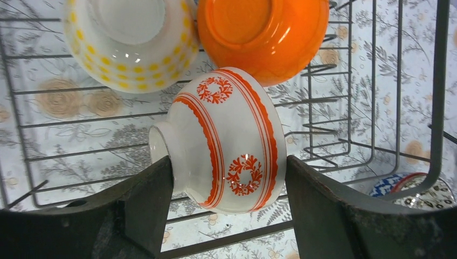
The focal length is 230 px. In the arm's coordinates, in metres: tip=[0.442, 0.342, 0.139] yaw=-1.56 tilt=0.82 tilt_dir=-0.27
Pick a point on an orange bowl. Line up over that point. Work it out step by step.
Orange bowl: at (262, 35)
Going straight down, the gripper lands at: (229, 160)
Offset right in the image ~ 0.031 m
Offset up in the image ~ 0.086 m
Image right, in the arm's axes = (cos(yaw), sin(yaw)) = (cos(-1.56), sin(-1.56)) = (0.011, -1.000)
Image up, in the arm's axes = (-sin(yaw), cos(yaw)) = (1.000, 0.011)
Move = offset right * image right + offset up * image up = 0.031 * (0.011, -1.000) + 0.086 * (1.000, 0.011) = (0.086, -0.030) m
New position = tip + move = (0.442, 0.342) + (0.086, -0.030) = (0.528, 0.312) m
Length of the move = sqrt(0.086**2 + (-0.030)**2) = 0.091 m
Lined up before the move (within 0.02 m)? 0.091 >= 0.02, so no
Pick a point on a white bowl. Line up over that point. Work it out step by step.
White bowl: at (219, 136)
Going straight down, the gripper lands at: (229, 160)
Offset right in the image ~ -0.010 m
Offset up in the image ~ 0.018 m
Image right, in the arm's axes = (cos(yaw), sin(yaw)) = (cos(-1.56), sin(-1.56)) = (0.011, -1.000)
Image up, in the arm's axes = (-sin(yaw), cos(yaw)) = (1.000, 0.011)
Move = offset right * image right + offset up * image up = -0.010 * (0.011, -1.000) + 0.018 * (1.000, 0.011) = (0.018, 0.010) m
New position = tip + move = (0.442, 0.342) + (0.018, 0.010) = (0.460, 0.352) m
Length of the move = sqrt(0.018**2 + 0.010**2) = 0.021 m
Lined up before the move (within 0.02 m)? 0.021 >= 0.02, so no
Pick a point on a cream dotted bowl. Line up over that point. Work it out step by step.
Cream dotted bowl: at (132, 38)
Going straight down, the gripper lands at: (229, 160)
Offset right in the image ~ -0.061 m
Offset up in the image ~ 0.087 m
Image right, in the arm's axes = (cos(yaw), sin(yaw)) = (cos(-1.56), sin(-1.56)) = (0.011, -1.000)
Image up, in the arm's axes = (-sin(yaw), cos(yaw)) = (1.000, 0.011)
Move = offset right * image right + offset up * image up = -0.061 * (0.011, -1.000) + 0.087 * (1.000, 0.011) = (0.086, 0.062) m
New position = tip + move = (0.442, 0.342) + (0.086, 0.062) = (0.528, 0.404) m
Length of the move = sqrt(0.086**2 + 0.062**2) = 0.106 m
Lined up before the move (within 0.02 m)? 0.106 >= 0.02, so no
